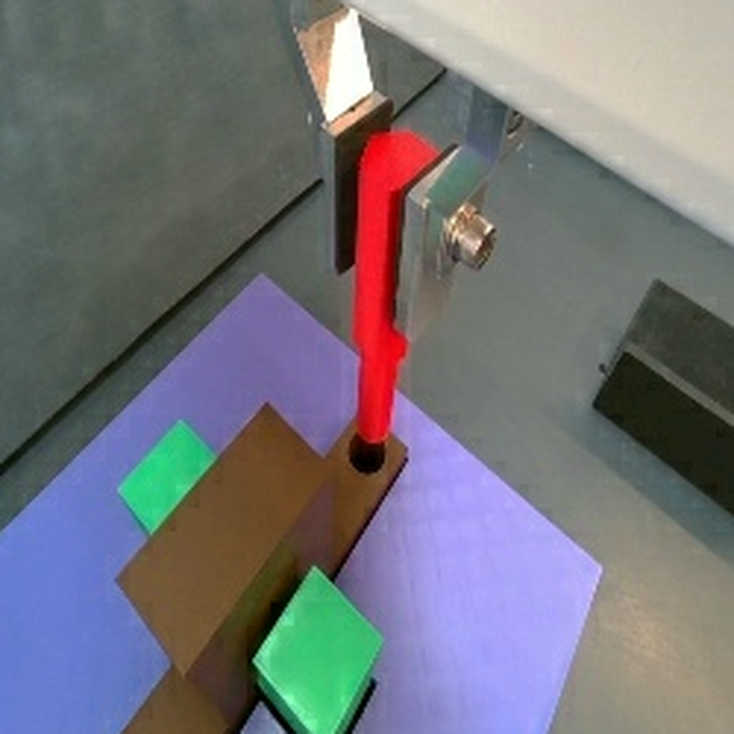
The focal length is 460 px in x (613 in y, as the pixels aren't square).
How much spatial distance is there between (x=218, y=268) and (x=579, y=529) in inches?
11.75

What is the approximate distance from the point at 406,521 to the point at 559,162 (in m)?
0.371

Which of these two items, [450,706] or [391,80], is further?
[391,80]

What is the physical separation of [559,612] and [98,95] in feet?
1.197

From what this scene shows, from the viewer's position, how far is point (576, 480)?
0.303 metres

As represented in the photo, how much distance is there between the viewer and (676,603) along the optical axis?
0.885ft

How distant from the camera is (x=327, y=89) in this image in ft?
0.398

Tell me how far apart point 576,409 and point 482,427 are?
7.1 cm

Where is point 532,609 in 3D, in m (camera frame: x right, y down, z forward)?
(0.075, 0.083, 0.209)

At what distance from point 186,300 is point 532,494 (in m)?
0.271

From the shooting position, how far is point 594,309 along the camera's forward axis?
1.241ft

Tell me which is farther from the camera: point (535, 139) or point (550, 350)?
point (535, 139)

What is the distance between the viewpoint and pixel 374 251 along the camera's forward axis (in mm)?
132

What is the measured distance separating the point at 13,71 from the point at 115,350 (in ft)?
0.464

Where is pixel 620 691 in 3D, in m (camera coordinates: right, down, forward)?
(0.135, 0.130, 0.245)

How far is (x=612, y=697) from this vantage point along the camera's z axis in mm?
244

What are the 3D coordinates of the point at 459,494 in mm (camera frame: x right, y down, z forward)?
(47, 48, 233)

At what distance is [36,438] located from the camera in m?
0.290

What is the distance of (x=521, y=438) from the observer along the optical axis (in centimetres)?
31.5

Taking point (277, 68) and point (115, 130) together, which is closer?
point (115, 130)

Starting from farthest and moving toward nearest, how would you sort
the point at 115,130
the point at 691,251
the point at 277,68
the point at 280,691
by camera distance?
the point at 691,251 > the point at 277,68 > the point at 115,130 > the point at 280,691

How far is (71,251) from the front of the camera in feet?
0.980

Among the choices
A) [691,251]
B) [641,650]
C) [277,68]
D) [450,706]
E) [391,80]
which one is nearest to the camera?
[450,706]
